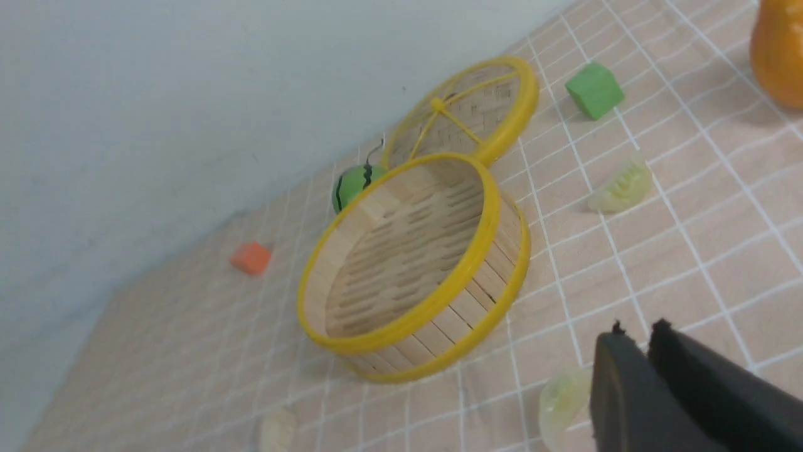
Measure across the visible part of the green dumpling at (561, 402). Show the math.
Physical size: about 2.8 cm
Edges: (542, 391), (578, 412)
Apparent size = sqrt((578 - 542)^2 + (412 - 391)^2) = 42 px
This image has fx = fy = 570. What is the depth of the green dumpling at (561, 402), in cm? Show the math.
Distance = focal length * physical size / apparent size = 570 * 2.8 / 42 = 38.0 cm
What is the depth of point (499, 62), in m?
0.69
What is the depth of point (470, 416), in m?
0.42
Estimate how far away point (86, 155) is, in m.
0.88
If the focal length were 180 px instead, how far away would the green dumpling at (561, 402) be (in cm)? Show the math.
Distance = focal length * physical size / apparent size = 180 * 2.8 / 42 = 12.0 cm
